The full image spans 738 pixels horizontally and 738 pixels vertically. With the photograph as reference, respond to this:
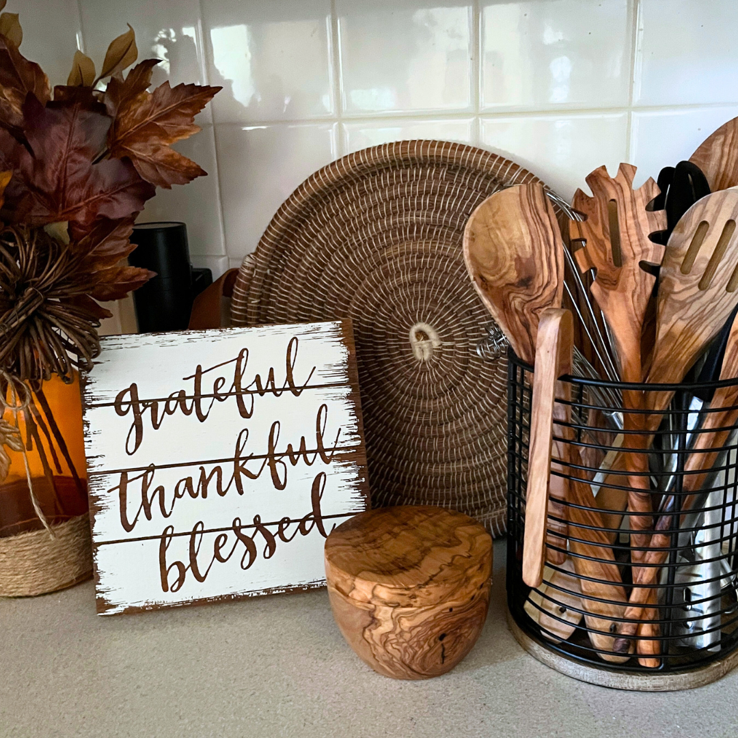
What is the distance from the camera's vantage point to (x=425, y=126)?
2.35 ft

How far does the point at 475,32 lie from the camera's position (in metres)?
0.68

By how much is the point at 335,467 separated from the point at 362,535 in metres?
0.10

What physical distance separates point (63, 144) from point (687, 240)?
49 centimetres

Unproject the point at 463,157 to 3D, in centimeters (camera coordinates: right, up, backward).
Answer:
(9, 20, -66)

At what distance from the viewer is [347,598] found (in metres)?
0.51

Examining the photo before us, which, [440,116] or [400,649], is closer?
[400,649]

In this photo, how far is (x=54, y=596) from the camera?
2.19ft

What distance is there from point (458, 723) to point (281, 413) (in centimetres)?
30

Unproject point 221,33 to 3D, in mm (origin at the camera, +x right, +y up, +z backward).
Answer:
(-155, 354, -728)

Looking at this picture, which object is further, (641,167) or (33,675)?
(641,167)

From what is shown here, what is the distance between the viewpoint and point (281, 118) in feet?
2.44

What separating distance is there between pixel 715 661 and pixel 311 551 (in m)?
0.35

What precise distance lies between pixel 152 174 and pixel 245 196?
17cm

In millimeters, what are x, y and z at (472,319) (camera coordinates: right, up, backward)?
(104, 50, -690)

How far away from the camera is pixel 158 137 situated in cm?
61

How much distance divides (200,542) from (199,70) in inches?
19.5

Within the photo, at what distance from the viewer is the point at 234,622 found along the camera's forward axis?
0.62 meters

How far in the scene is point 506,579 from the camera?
0.63 meters

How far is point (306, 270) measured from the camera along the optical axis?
716mm

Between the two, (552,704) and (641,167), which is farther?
(641,167)
